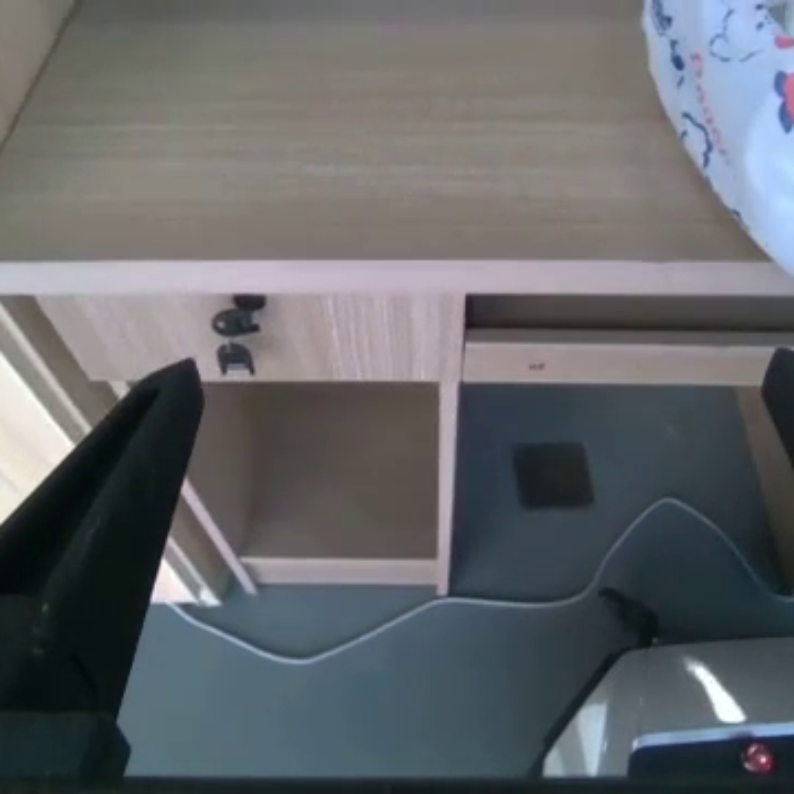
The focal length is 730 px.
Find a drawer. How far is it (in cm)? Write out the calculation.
Location: (336, 338)
Endpoints: (62, 337), (459, 337)
Apparent size = 459 - 62 = 397 px
True size: about 28.3 cm
Depth = focal length * true size / apparent size = 730 * 28.3 / 397 = 52.0 cm
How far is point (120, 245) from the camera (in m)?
0.442
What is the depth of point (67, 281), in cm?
44.7
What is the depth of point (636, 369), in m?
0.549
